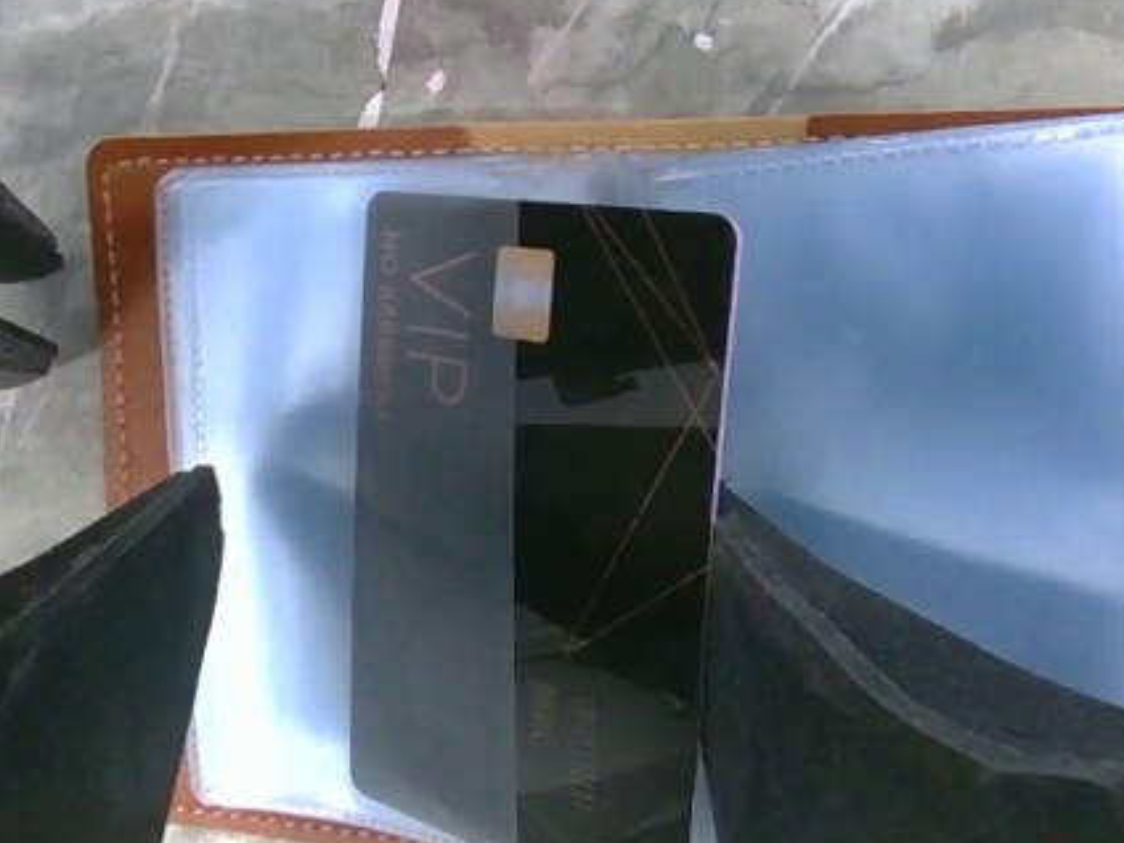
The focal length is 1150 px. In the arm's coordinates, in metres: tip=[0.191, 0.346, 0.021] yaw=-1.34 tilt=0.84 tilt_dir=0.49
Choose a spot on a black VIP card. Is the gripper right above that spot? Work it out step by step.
Black VIP card: pixel (547, 523)
Going straight down, the gripper lands at: (440, 504)
Offset right in the picture ≈ 0.015 m
Offset up in the picture ≈ -0.001 m
Picture right, in the arm's axes = (cos(yaw), sin(yaw)) = (cos(-1.34), sin(-1.34)) = (0.229, -0.973)
Picture up, in the arm's axes = (-sin(yaw), cos(yaw)) = (0.973, 0.229)
Move = offset right * picture right + offset up * picture up = 0.015 * (0.229, -0.973) + (-0.001) * (0.973, 0.229) = (0.002, -0.015) m
Goal = tip + move = (0.191, 0.346) + (0.002, -0.015) = (0.193, 0.331) m
Distance to move = sqrt(0.002^2 + (-0.015)^2) = 0.015 m
Lined up (within 0.02 m)? 0.015 < 0.02, so yes
